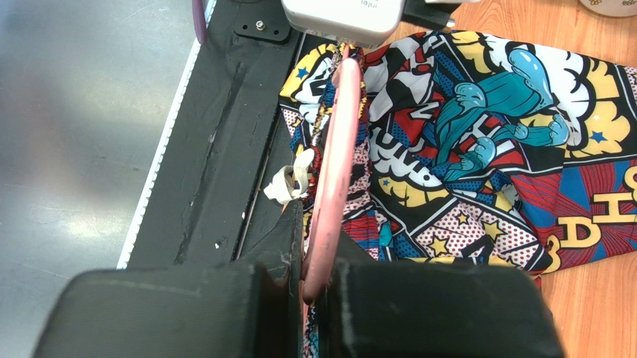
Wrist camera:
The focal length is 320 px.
Question: the camera and the shorts seen at (x=486, y=141) less than 14 cm apart?
1) Yes
2) No
Answer: 2

Question: Where along the depth axis is the spot at (x=525, y=168), counting from the camera?
1) 27.7 cm
2) 6.8 cm
3) 3.3 cm
4) 13.7 cm
Answer: 1

Question: How far does the spot at (x=228, y=198) lie from the point of view of this shot?
1) 60.9 cm
2) 35.9 cm
Answer: 2

